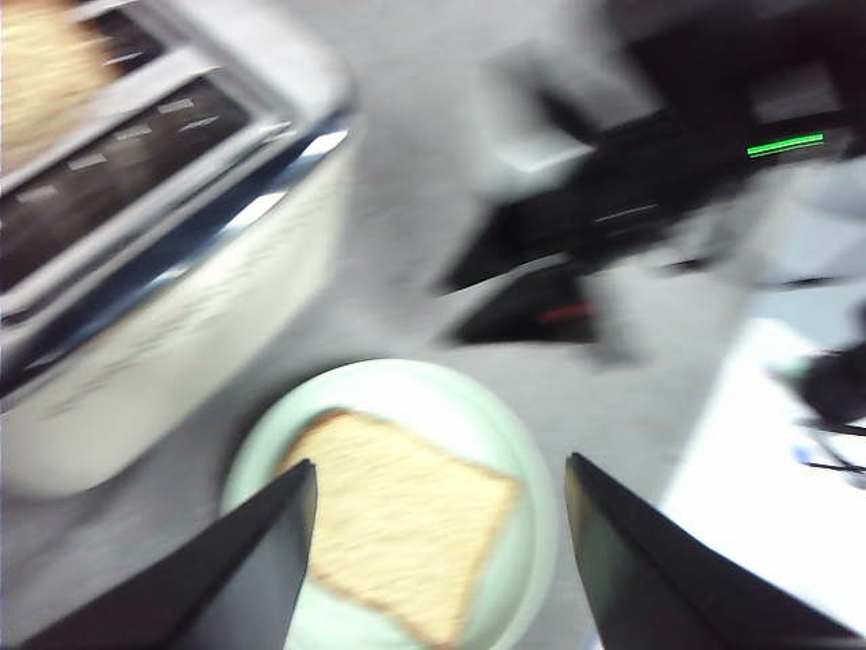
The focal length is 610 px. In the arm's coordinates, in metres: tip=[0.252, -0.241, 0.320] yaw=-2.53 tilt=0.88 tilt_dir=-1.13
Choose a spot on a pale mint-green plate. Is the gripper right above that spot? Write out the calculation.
Pale mint-green plate: pixel (428, 398)
Where the gripper would land: (352, 601)
Offset right in the picture ≈ 0.047 m
Offset up in the picture ≈ 0.135 m
Picture right, in the arm's axes = (cos(yaw), sin(yaw)) = (cos(-2.53), sin(-2.53)) = (-0.819, -0.574)
Picture up, in the arm's axes = (-sin(yaw), cos(yaw)) = (0.574, -0.819)
Move = offset right × picture right + offset up × picture up = 0.047 × (-0.819, -0.574) + 0.135 × (0.574, -0.819) = (0.039, -0.138) m
Target = tip + move = (0.252, -0.241) + (0.039, -0.138) = (0.291, -0.379) m
Distance to move = √(0.039² + (-0.138)²) = 0.143 m
Lined up (within 0.02 m)? 0.143 ≥ 0.02, so no
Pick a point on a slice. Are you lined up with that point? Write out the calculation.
Slice: pixel (410, 515)
Where the gripper would land: (352, 601)
Offset right in the picture ≈ 0.034 m
Offset up in the picture ≈ 0.051 m
Picture right, in the arm's axes = (cos(yaw), sin(yaw)) = (cos(-2.53), sin(-2.53)) = (-0.819, -0.574)
Picture up, in the arm's axes = (-sin(yaw), cos(yaw)) = (0.574, -0.819)
Move = offset right × picture right + offset up × picture up = 0.034 × (-0.819, -0.574) + 0.051 × (0.574, -0.819) = (0.001, -0.061) m
Target = tip + move = (0.252, -0.241) + (0.001, -0.061) = (0.253, -0.302) m
Distance to move = √(0.001² + (-0.061)²) = 0.061 m
Lined up (within 0.02 m)? 0.061 ≥ 0.02, so no
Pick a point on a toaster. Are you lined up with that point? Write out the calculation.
Toaster: pixel (169, 233)
Where the gripper would land: (352, 601)
Offset right in the picture ≈ -0.094 m
Offset up in the picture ≈ 0.122 m
Picture right, in the arm's axes = (cos(yaw), sin(yaw)) = (cos(-2.53), sin(-2.53)) = (-0.819, -0.574)
Picture up, in the arm's axes = (-sin(yaw), cos(yaw)) = (0.574, -0.819)
Move = offset right × picture right + offset up × picture up = -0.094 × (-0.819, -0.574) + 0.122 × (0.574, -0.819) = (0.147, -0.046) m
Target = tip + move = (0.252, -0.241) + (0.147, -0.046) = (0.399, -0.287) m
Distance to move = √(0.147² + (-0.046)²) = 0.154 m
Lined up (within 0.02 m)? 0.154 ≥ 0.02, so no
